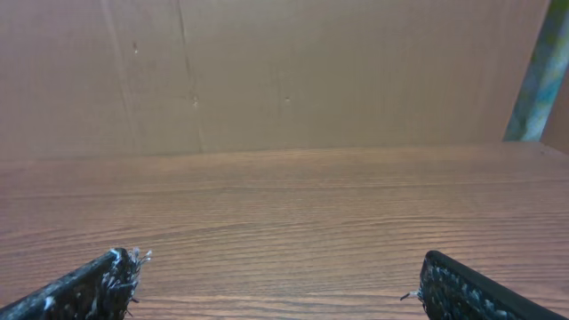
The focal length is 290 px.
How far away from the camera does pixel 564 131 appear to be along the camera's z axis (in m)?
0.572

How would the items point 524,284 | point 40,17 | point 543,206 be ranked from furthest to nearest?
point 40,17 > point 543,206 > point 524,284

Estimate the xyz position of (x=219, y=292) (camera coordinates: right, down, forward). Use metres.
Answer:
(-0.067, 0.143, 0.307)

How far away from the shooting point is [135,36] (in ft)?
1.804

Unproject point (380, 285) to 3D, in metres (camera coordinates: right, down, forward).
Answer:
(0.104, 0.135, 0.305)

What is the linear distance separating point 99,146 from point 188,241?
0.410 metres

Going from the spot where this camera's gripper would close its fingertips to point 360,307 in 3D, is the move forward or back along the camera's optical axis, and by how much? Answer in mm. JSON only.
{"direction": "forward", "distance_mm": 188}

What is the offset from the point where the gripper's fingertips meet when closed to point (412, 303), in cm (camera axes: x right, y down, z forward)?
(13.0, 10.9, 18.9)

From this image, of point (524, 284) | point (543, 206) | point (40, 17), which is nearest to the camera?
point (524, 284)

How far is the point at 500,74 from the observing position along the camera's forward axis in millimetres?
574

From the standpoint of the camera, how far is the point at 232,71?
0.576m

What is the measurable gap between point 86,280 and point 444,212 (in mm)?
445

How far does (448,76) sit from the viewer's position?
577 mm

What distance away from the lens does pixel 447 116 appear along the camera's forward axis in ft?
2.007

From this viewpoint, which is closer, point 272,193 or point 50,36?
point 272,193

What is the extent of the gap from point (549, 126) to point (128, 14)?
34.55 inches

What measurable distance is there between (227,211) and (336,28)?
38.7 centimetres

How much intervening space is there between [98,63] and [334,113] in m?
0.488

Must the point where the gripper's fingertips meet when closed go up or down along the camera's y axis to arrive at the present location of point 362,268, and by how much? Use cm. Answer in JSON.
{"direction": "down", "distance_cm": 9.0}

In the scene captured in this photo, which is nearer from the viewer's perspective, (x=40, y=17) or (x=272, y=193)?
(x=272, y=193)

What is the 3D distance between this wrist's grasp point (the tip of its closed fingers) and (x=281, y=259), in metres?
0.265

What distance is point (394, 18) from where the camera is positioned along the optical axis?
1.747 feet

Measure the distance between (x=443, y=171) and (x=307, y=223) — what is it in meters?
0.291

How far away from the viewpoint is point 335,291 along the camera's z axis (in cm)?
30.1

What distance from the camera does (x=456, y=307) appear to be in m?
0.077

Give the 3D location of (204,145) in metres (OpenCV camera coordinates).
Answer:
(-0.173, -0.029, 0.641)

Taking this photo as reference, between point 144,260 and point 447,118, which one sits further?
point 447,118
